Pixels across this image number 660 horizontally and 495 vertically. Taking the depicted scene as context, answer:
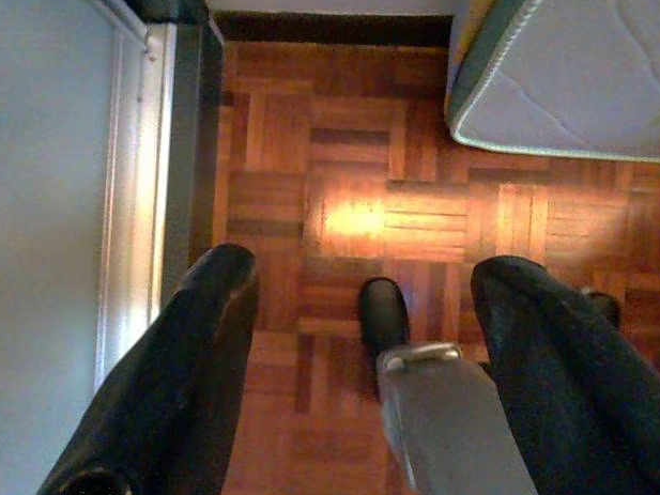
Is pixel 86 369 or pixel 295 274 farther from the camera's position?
pixel 295 274

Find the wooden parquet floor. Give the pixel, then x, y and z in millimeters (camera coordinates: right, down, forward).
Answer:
(354,221), at (37, -39, 664)

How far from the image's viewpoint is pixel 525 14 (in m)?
0.308

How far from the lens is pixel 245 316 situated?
89mm

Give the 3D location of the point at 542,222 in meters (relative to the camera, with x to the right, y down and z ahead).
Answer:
(0.323, -0.037, 0.649)

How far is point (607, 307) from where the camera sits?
631mm

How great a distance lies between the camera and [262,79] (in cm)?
67.1

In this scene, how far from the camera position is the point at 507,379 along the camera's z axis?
0.084 metres

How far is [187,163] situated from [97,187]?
0.383 ft

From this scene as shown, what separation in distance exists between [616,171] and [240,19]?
0.613 meters

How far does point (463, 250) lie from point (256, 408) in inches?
15.80

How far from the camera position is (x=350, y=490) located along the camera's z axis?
657mm

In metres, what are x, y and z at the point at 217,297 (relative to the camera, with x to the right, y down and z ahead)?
(-0.020, 0.009, 0.076)

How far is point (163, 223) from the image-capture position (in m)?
0.562

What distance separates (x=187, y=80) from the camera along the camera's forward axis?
1.928 feet

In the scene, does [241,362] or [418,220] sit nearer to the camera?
[241,362]

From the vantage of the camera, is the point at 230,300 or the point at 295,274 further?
the point at 295,274

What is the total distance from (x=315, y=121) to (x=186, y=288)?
2.038 feet
